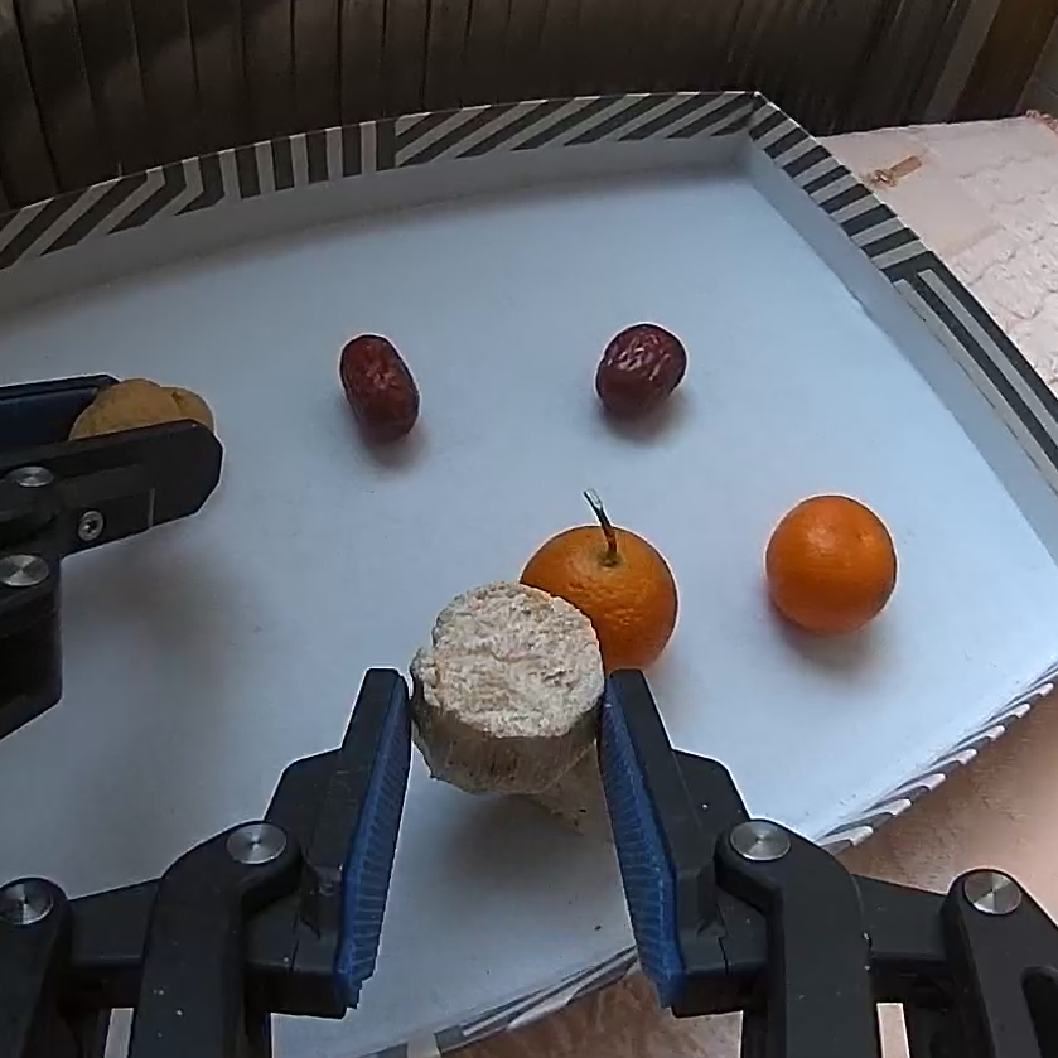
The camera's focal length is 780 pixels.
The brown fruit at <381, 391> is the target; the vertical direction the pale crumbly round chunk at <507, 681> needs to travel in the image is up.
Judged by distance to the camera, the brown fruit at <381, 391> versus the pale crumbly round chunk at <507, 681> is farther.
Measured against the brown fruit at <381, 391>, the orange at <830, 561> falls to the right in the image.
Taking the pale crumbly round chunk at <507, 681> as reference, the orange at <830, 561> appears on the right side in the photo.
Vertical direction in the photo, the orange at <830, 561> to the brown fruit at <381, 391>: up.
